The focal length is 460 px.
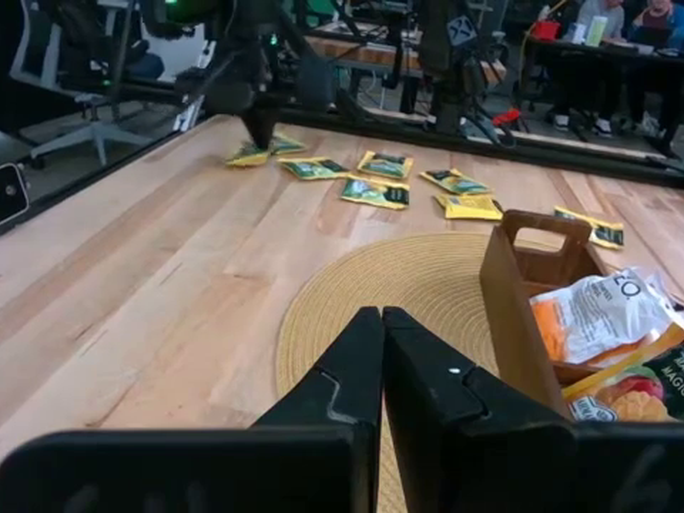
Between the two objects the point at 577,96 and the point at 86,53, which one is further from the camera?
the point at 577,96

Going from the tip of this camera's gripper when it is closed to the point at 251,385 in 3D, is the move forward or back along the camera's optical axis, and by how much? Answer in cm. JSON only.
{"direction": "forward", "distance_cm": 16.6}

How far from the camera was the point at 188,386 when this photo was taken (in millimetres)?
270

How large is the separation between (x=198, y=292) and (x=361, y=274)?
129 mm

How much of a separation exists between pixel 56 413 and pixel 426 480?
0.803 feet

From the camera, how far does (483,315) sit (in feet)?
1.16

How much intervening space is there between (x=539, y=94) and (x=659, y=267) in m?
3.51

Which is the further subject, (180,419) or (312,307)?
(312,307)

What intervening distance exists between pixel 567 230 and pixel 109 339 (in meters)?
0.34

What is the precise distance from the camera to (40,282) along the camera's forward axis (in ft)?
1.10

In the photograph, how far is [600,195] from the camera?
0.60 m

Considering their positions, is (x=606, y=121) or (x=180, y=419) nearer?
(x=180, y=419)

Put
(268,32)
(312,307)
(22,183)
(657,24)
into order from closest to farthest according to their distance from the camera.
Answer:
1. (312,307)
2. (22,183)
3. (268,32)
4. (657,24)

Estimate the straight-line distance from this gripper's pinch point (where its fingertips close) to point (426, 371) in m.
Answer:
0.04

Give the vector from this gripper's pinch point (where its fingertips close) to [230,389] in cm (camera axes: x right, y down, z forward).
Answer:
(-7.7, 5.9, 16.1)

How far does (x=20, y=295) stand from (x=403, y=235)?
12.39 inches

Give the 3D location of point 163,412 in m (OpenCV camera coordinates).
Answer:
(-0.098, 0.085, 0.253)

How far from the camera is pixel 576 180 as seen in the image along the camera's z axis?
639mm

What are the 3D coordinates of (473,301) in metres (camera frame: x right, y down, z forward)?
(0.105, 0.036, 0.368)

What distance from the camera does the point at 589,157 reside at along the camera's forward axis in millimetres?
689

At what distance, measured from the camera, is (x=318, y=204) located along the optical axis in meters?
0.49

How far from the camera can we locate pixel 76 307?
1.044ft

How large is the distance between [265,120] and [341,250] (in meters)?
0.22

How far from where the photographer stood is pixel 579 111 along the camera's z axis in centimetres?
350.3

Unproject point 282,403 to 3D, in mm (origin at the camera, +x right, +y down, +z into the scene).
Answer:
(-8, 20, 64)

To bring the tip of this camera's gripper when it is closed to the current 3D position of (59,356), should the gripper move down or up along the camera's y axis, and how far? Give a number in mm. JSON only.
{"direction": "down", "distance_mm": 42}

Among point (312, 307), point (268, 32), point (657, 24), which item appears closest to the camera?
point (312, 307)
